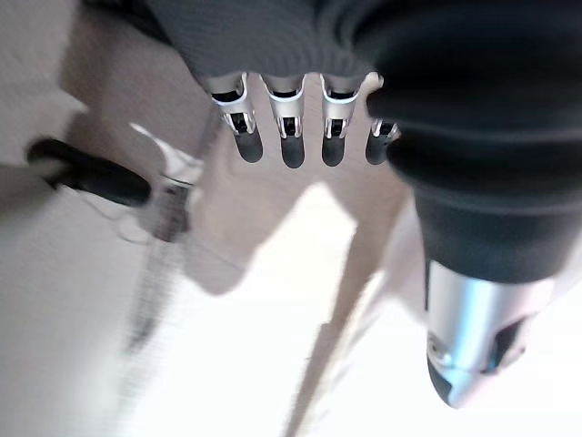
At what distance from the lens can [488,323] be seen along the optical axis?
10.7cm

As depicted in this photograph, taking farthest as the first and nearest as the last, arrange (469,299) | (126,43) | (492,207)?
(126,43), (469,299), (492,207)

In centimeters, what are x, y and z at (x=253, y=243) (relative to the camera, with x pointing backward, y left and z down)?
(-40.8, 6.3, 1.2)

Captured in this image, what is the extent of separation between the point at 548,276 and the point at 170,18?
137 mm

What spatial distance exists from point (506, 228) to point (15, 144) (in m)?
0.915

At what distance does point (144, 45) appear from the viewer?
565 millimetres

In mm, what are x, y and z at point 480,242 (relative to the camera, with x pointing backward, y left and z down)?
(-81, -52, 2)

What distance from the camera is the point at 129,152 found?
0.619 meters

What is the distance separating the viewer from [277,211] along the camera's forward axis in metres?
0.396

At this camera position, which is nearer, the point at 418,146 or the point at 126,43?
the point at 418,146

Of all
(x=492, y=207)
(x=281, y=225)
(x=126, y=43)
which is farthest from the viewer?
(x=126, y=43)

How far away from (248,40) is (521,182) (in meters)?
0.077

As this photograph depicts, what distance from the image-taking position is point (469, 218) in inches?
2.84

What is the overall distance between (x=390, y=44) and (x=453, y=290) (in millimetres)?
83

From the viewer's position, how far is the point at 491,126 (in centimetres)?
5.5

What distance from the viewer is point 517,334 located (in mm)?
108

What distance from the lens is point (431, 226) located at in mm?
82

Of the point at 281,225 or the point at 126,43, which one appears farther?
the point at 126,43

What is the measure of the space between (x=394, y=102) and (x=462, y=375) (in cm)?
12.6

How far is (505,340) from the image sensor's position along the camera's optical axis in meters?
0.111

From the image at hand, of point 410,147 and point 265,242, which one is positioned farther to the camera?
point 265,242

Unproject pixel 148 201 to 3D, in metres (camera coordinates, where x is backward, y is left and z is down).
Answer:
(-0.628, 0.327, -0.073)
